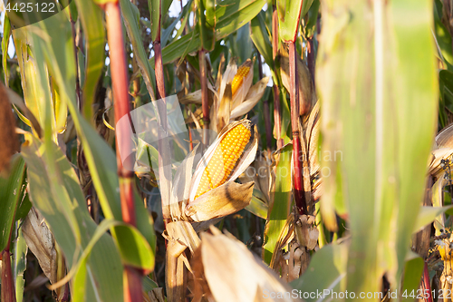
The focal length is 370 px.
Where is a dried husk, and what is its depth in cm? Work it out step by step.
Location: (44, 250)
Endpoints: (29, 211), (64, 296)
Apparent size = √((64 - 29)² + (296 - 211)²) = 92 px
Actual size ≈ 15.9 cm
Distance from the camera = focal length × actual size / apparent size = 370 × 15.9 / 92 = 63.9 cm
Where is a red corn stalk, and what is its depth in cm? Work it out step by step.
Location: (296, 130)
Endpoints: (291, 41), (300, 213)
Apparent size = √((300 - 291)² + (213 - 41)²) = 172 px
Actual size ≈ 28.0 cm
Distance from the camera = focal length × actual size / apparent size = 370 × 28.0 / 172 = 60.2 cm
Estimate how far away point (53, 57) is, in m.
0.323
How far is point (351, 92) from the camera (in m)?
0.297
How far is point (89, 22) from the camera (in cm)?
33.7
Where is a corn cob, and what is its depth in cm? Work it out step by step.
Location: (224, 159)
Endpoints: (196, 198), (248, 123)
Apparent size = √((248 - 196)² + (198 - 123)²) = 91 px
Actual size ≈ 14.7 cm
Distance from the camera = focal length × actual size / apparent size = 370 × 14.7 / 91 = 59.8 cm
